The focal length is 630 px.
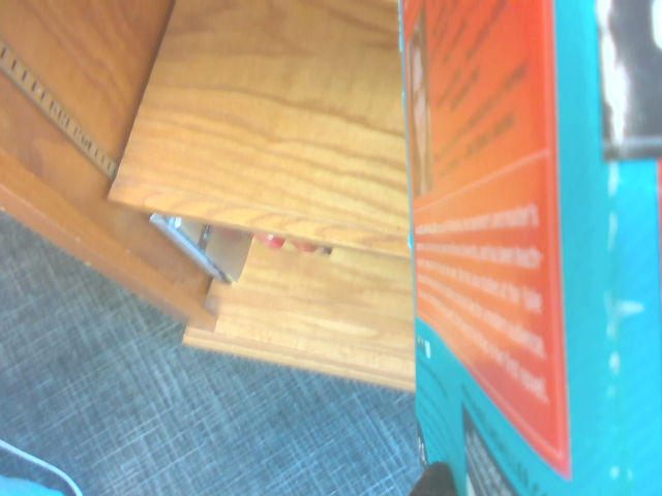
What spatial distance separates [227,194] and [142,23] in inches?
6.47

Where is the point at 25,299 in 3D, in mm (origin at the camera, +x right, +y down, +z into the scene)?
(-457, 89, 942)

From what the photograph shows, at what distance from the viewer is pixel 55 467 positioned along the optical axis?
0.87 m

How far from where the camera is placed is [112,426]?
2.899 ft

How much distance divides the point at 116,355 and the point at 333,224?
545mm

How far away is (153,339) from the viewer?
2.998ft

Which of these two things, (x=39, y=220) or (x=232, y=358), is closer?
(x=39, y=220)

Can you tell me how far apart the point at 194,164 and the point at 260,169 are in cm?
5.5

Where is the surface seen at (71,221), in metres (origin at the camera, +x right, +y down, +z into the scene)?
(-0.183, -0.013, 0.444)

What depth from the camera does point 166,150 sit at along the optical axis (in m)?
0.53

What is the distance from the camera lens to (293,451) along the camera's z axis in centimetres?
86.1

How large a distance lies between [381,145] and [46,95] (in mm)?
251

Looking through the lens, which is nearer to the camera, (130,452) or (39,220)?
(39,220)

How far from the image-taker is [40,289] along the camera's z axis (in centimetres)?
94.5

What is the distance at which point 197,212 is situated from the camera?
512mm

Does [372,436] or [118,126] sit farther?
[372,436]

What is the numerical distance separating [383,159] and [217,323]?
0.41 m

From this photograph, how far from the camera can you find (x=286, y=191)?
51.2 centimetres

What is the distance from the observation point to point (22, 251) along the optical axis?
0.96 m

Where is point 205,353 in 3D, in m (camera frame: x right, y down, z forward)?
(-0.183, 0.164, 0.903)

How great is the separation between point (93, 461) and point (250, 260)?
0.35 meters
